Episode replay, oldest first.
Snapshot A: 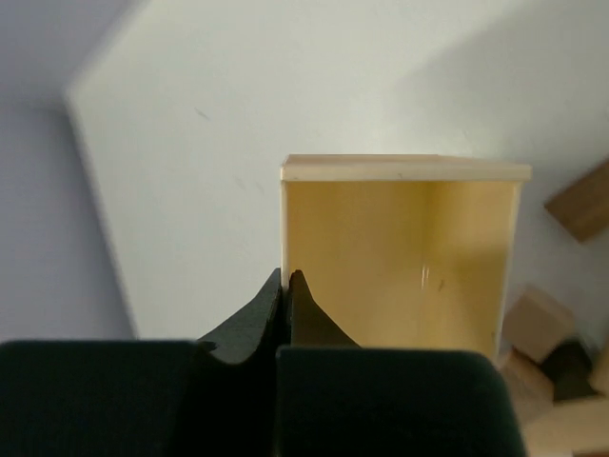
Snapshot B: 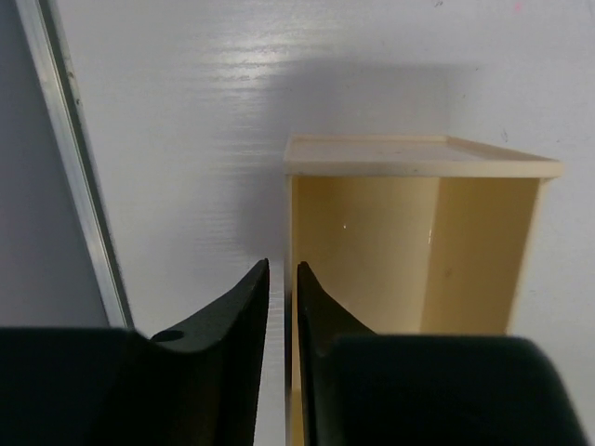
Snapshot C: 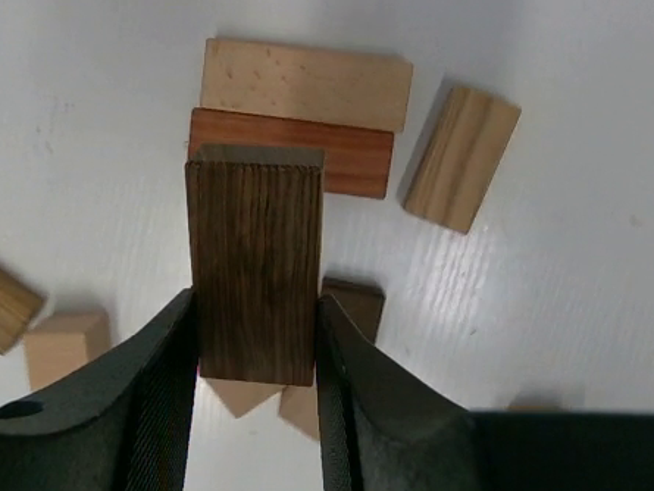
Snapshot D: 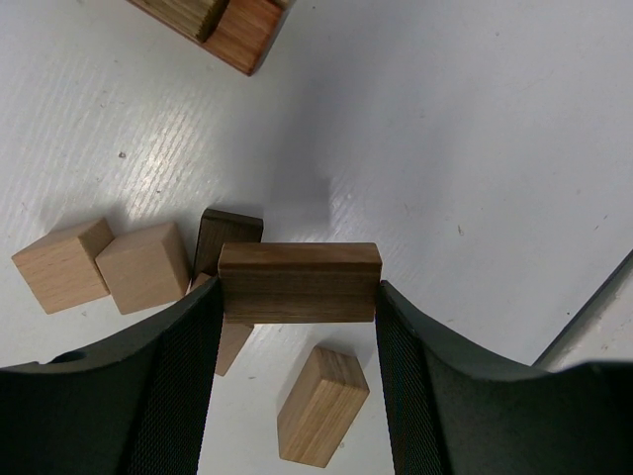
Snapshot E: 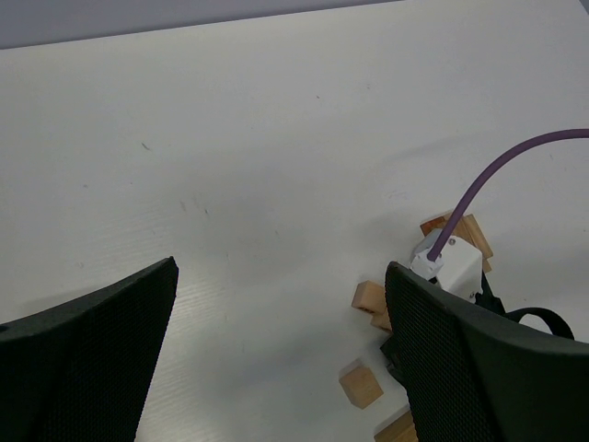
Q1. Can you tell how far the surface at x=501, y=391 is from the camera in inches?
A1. It's about 2.5 inches away.

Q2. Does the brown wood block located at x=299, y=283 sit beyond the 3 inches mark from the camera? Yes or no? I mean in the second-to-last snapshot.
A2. yes

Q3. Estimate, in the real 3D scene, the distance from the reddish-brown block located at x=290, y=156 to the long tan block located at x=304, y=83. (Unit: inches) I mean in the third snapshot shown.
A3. The distance is about 5.0 inches.

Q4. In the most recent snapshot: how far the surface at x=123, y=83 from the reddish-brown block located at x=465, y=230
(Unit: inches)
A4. approx 18.4 inches

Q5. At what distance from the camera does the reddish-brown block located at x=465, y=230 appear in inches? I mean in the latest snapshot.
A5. Roughly 17.9 inches.

